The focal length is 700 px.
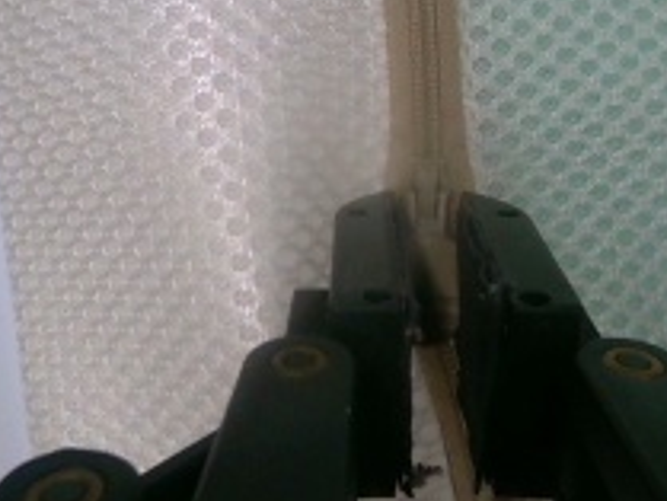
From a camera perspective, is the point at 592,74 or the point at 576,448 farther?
the point at 592,74

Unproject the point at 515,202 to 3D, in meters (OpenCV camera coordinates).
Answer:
(0.030, -0.008, 0.114)

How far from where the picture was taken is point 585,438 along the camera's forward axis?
0.067 meters

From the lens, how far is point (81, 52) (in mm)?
125

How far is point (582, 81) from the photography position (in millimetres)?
123

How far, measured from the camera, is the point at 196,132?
125 mm

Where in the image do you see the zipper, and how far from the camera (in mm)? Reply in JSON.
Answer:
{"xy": [419, 33], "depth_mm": 106}

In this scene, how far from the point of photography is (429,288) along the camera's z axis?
0.102 meters

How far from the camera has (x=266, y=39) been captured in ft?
0.407

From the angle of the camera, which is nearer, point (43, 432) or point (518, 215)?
point (518, 215)

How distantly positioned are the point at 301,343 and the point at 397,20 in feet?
0.191

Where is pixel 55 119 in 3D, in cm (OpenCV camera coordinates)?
(-5.1, -2.4, 12.8)

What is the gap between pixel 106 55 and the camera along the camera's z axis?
0.125 meters

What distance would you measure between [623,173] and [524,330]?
0.066 meters

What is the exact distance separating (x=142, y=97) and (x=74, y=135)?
0.047 feet

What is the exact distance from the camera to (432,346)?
102mm

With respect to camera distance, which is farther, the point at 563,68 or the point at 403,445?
the point at 563,68

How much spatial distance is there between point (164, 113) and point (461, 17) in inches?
2.18
